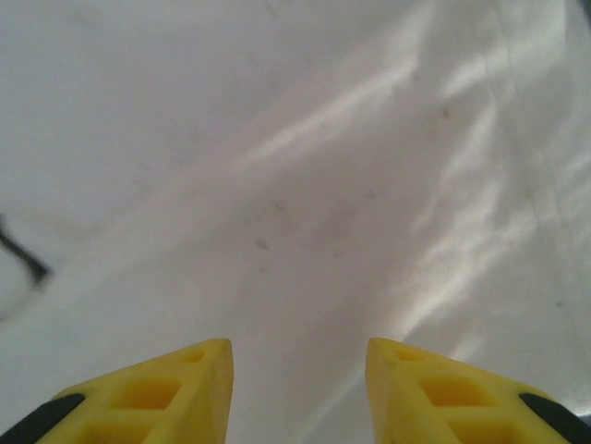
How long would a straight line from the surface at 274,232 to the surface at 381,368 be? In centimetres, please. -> 6.2 cm
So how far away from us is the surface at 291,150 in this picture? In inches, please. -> 4.8 in
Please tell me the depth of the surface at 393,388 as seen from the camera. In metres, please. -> 0.069 m
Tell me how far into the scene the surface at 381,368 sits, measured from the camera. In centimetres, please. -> 7.9 cm
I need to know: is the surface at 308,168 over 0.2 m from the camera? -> No
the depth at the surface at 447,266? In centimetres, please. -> 11.9 cm
